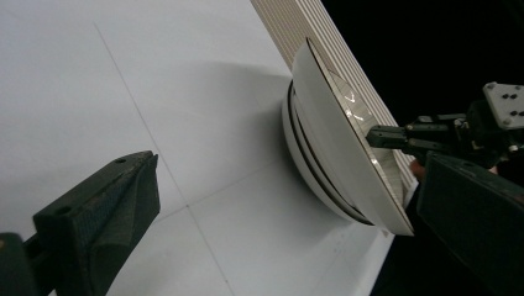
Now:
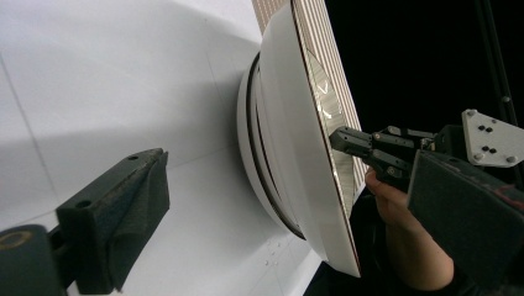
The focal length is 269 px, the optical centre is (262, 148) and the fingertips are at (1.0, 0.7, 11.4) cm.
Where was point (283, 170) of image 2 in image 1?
[335, 168]
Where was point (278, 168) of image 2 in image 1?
[331, 167]
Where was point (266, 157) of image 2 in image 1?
[317, 160]
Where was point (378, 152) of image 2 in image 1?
[414, 140]
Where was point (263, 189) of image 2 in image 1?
[321, 187]
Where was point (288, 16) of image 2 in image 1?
[307, 51]
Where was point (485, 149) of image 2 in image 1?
[513, 114]
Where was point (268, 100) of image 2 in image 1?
[308, 113]
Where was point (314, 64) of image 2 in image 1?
[338, 81]
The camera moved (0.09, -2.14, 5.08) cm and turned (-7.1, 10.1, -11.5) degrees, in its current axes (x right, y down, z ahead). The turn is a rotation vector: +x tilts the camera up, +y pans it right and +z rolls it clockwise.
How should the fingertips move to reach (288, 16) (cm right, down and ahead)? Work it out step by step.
Same point in image 1: (307, 51)
Lens distortion: small
With the camera's turn undone = (307, 51) rotated by (7.1, -10.1, 11.5) degrees = (283, 21)
Disparity in x = 283 - 288 = -5 px, too small to triangulate
Depth by eye: about 12.7 cm
Right of the camera = (x - centre x) * depth / focal length = (288 - 262) * 12.7 / 269 = 1.2 cm
Down from the camera = (y - centre y) * depth / focal length = (16 - 148) * 12.7 / 269 = -6.2 cm
From the fingertips = (right, down, depth) - fingertips = (1.2, -6.2, 12.7) - (1.0, 0.7, 11.4) = (0.2, -6.9, 1.3) cm
Between the fingers? no
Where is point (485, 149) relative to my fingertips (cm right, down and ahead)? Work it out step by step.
Same point in image 1: (513, 114)
Lens distortion: small
With the camera's turn undone = (513, 114) rotated by (7.1, -10.1, 11.5) degrees = (443, 127)
Disparity in x = 443 - 485 = -42 px
Pixels from centre = 443 - 262 = 181 px
Depth = (focal length * move right - pixels from centre * move ahead) / disparity = (269 * 0.09 - 181 * 5.08) / (-42) = (24.21 - 919.48) / (-42) = -895.27 / (-42) = 21.3 cm
Right of the camera = (x - centre x) * depth / focal length = (485 - 262) * 21.3 / 269 = 17.7 cm
Down from the camera = (y - centre y) * depth / focal length = (149 - 148) * 21.3 / 269 = 0.1 cm
From the fingertips = (right, down, depth) - fingertips = (17.7, 0.1, 21.3) - (1.0, 0.7, 11.4) = (16.7, -0.6, 9.9) cm
Between the fingers? no
